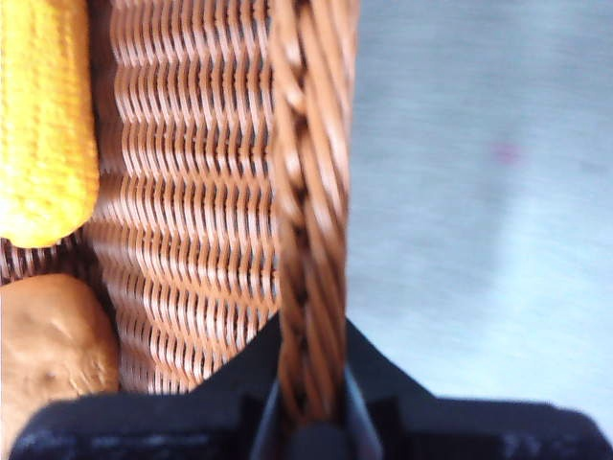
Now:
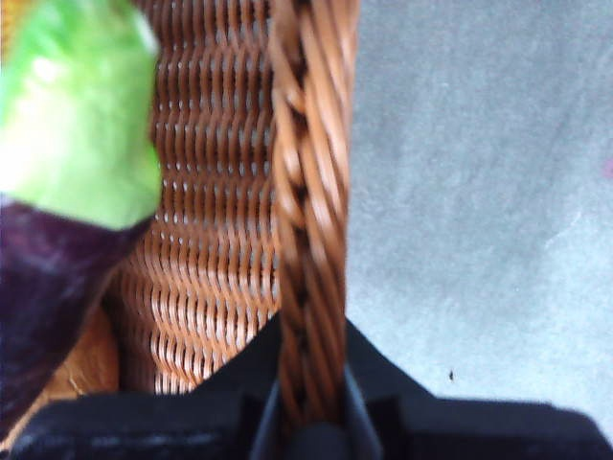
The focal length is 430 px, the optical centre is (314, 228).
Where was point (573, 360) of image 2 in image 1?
[481, 346]
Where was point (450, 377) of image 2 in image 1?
hidden
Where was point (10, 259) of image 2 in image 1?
out of view
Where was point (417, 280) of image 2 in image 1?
hidden
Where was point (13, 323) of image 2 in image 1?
out of view
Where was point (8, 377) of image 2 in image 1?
out of view
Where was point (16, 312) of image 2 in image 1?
out of view
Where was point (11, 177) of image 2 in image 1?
out of view
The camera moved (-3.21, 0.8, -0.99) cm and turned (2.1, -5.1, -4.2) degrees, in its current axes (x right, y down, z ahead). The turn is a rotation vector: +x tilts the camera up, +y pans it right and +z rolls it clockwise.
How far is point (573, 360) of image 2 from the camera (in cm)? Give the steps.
Match in image 1: (481, 346)
Lens distortion: small
With the camera's turn undone = (481, 346) rotated by (-2.1, 5.1, 4.2) degrees = (519, 382)
Disparity in x = 519 − 573 = -54 px
Pixels from centre = 519 − 314 = 205 px
Depth = (focal length × move right − pixels from centre × move ahead) / disparity = (430 × (-3.21) − 205 × (-0.99)) / (-54) = (-1380.3 − (-202.95)) / (-54) = -1177.35 / (-54) = 21.8 cm
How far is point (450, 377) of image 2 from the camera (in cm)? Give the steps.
Match in image 1: hidden, so can't triangulate
Depth ≈ 24.5 cm
